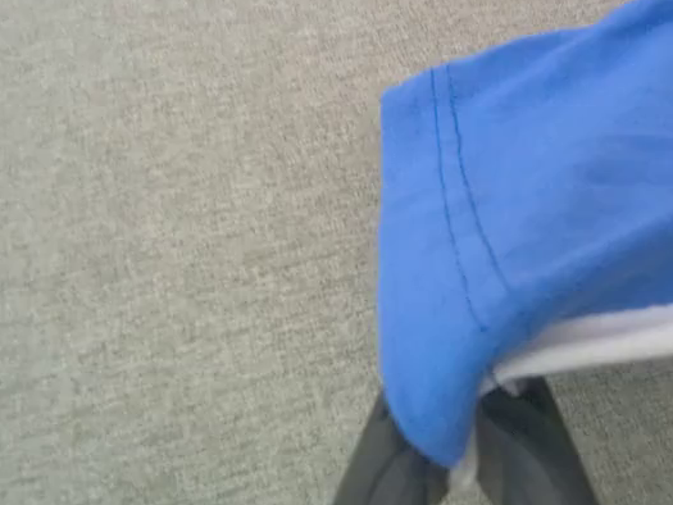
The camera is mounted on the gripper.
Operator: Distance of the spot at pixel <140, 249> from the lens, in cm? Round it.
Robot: 19 centimetres
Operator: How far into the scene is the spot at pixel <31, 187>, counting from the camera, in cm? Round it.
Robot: 21 centimetres
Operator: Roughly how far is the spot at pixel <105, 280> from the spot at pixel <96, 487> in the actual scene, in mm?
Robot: 54 millimetres
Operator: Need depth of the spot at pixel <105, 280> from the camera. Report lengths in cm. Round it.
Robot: 19 centimetres
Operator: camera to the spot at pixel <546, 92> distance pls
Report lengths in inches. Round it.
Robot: 6 inches
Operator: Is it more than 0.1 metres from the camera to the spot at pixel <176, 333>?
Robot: yes
